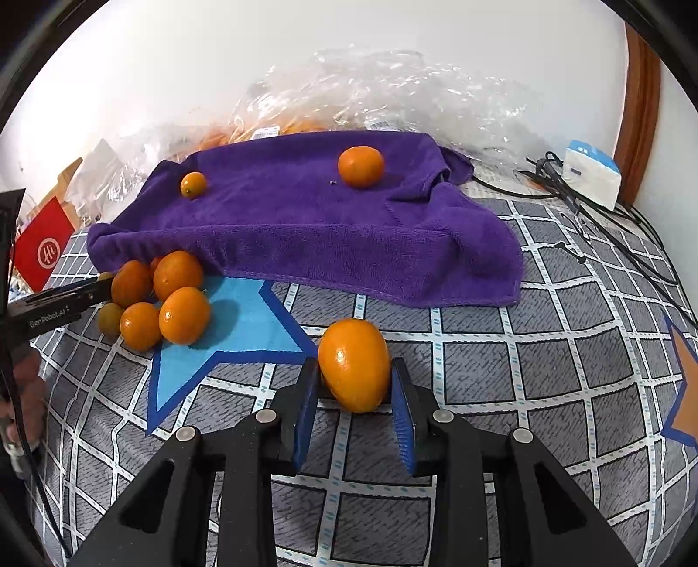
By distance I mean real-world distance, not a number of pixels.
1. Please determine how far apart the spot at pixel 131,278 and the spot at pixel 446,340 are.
Looks like 218 millimeters.
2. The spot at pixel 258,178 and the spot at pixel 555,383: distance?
The distance is about 325 millimeters.
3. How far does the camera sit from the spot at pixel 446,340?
Somewhere near 132 millimeters.
